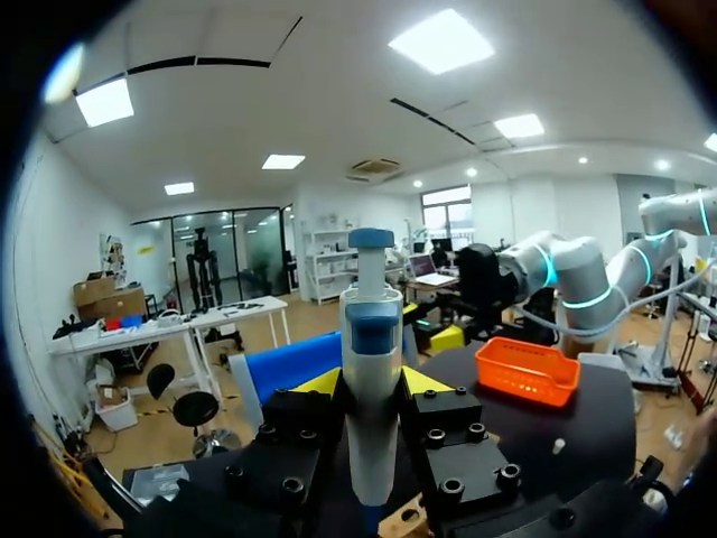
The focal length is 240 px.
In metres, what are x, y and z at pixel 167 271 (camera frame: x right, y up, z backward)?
(-4.598, 0.198, -3.930)

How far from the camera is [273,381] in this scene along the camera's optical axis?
0.266 metres

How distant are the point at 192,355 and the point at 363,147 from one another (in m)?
3.350

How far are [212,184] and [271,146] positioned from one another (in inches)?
75.80

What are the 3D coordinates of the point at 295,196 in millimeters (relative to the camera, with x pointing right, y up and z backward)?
(-1606, 1790, -4687)

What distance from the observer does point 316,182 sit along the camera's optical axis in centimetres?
473.1

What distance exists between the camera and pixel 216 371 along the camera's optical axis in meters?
2.017

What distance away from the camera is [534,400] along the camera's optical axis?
431 mm

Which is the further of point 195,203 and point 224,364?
point 195,203

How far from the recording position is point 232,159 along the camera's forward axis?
2.772 metres

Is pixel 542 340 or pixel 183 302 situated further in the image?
pixel 183 302

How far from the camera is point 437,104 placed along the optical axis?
1954 mm

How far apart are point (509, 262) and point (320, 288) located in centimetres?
450.2

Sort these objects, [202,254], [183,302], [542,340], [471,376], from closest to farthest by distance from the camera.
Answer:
[471,376] → [542,340] → [202,254] → [183,302]

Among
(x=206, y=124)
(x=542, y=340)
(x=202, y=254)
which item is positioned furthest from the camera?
(x=202, y=254)

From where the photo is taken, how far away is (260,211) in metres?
5.389

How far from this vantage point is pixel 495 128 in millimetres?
2351

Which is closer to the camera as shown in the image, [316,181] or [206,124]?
[206,124]

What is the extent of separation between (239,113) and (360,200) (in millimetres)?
3881

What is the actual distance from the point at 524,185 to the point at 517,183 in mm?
202

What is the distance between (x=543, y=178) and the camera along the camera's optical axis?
3.671 meters

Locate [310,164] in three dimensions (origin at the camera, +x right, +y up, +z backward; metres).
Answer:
(-1.014, 1.983, -3.625)

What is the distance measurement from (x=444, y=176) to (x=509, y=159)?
158.8 cm
